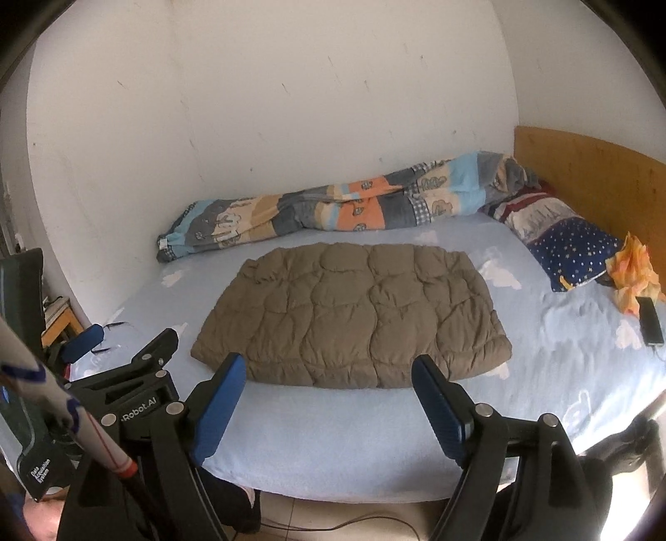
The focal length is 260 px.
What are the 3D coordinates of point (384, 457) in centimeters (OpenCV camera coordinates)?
(7.4, 23.0, 28.7)

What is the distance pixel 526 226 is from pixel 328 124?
1.050 m

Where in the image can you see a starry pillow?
(570,246)

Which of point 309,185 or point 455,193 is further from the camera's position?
point 309,185

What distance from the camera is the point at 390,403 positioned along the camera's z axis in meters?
0.347

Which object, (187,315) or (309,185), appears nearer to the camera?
(187,315)

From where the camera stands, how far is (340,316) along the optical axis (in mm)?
376

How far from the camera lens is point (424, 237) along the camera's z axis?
2.656ft

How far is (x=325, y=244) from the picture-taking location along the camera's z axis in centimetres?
53.3

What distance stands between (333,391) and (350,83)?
135.6 cm

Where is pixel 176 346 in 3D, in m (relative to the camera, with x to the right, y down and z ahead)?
(-0.114, 0.044, 0.164)

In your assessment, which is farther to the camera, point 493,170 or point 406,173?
point 406,173

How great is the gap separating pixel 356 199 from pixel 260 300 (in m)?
0.662

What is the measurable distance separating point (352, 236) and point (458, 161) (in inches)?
21.18

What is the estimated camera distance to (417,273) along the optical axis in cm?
46.5

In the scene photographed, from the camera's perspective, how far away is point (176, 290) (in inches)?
31.31

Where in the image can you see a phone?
(650, 321)

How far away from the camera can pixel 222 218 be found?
1060mm

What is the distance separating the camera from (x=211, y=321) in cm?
43.6

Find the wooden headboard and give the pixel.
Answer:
(590,166)
